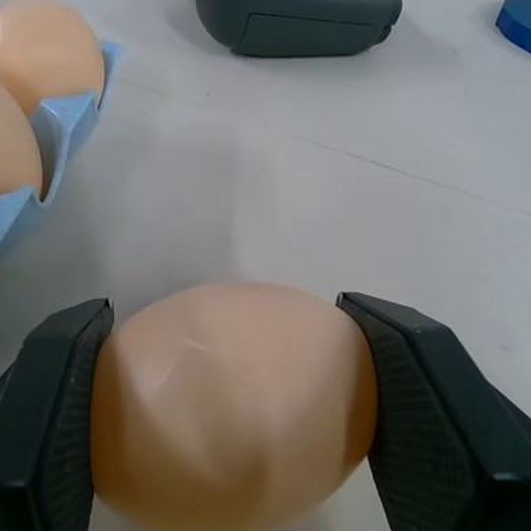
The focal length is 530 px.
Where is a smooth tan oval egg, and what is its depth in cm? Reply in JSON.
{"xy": [235, 405], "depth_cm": 7.3}
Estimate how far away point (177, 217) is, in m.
0.169
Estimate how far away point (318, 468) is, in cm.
7.6
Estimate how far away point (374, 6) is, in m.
0.253
